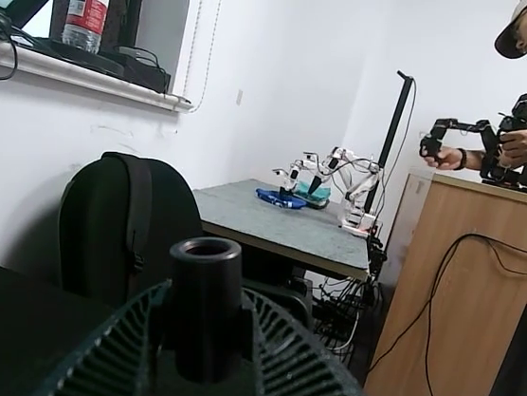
Grasp planning: width of the black sleeve? In m, please. Round it. Answer: 0.02
What does the black sleeve measure lengthwise? In m, please. Round it. Answer: 0.04
How far into the scene is the black sleeve, counting from the camera? In m, please. Round it. Answer: 0.12
